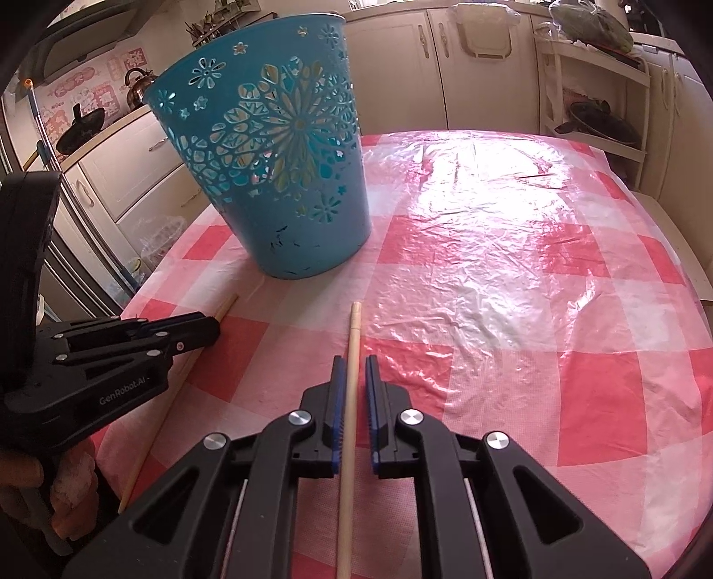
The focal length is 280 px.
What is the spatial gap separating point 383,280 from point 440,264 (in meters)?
0.038

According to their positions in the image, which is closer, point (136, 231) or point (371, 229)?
point (371, 229)

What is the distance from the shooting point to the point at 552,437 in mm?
84

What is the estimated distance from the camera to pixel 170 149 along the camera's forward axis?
2.992ft

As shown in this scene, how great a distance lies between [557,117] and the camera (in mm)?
563

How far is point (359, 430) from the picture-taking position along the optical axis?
113 millimetres

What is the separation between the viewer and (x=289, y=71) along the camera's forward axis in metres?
0.091

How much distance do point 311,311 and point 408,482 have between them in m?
0.112

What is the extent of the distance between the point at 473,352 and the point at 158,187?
1.335 meters

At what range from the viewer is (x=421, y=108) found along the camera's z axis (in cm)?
85.6

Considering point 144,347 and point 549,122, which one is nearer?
point 144,347

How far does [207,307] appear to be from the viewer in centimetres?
19.4

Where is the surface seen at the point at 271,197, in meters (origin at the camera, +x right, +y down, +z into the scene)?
(-0.047, -0.055, 0.138)

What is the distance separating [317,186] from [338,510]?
0.531 ft

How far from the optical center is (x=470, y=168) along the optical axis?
0.244m

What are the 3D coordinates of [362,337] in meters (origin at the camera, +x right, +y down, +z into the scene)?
(0.003, 0.021, 0.146)

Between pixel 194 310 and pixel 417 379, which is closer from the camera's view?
pixel 417 379

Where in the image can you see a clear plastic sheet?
(490, 214)
